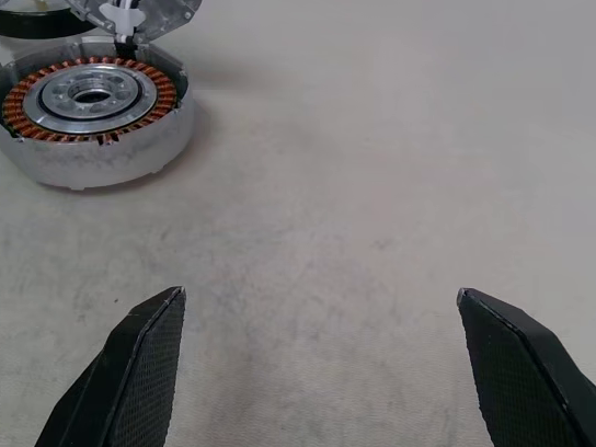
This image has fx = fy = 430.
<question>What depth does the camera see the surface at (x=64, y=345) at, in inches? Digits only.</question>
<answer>5.4</answer>
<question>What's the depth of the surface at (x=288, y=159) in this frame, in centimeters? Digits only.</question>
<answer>22.0</answer>
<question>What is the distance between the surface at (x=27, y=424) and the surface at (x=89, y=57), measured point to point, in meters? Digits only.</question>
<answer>0.183</answer>
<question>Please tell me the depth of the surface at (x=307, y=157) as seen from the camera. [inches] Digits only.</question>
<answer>8.8</answer>
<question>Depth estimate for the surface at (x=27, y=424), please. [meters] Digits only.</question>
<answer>0.119</answer>
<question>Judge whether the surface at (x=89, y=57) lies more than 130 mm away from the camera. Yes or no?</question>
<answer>yes</answer>
